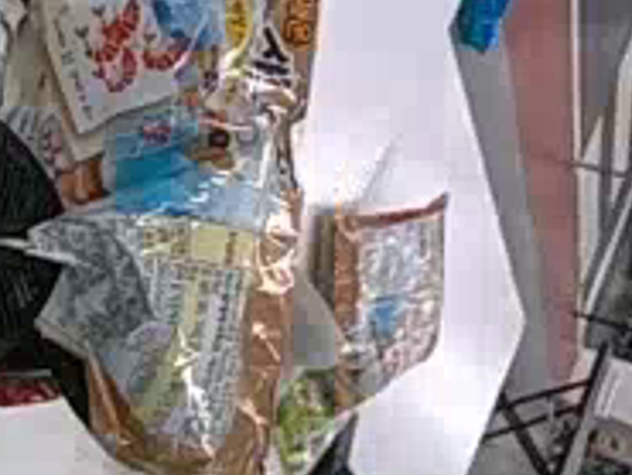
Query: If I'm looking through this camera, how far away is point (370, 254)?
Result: 23.5 inches
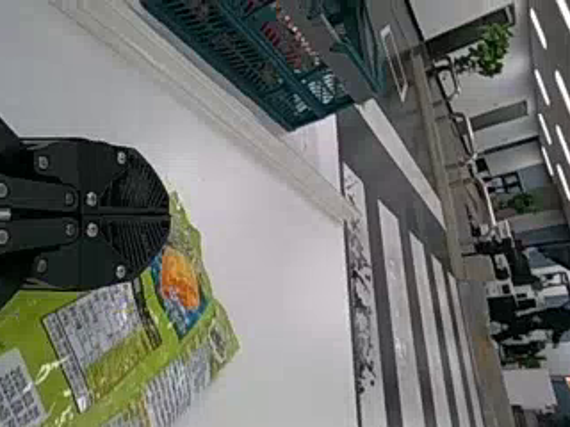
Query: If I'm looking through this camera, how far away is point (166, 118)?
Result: 16.0 inches
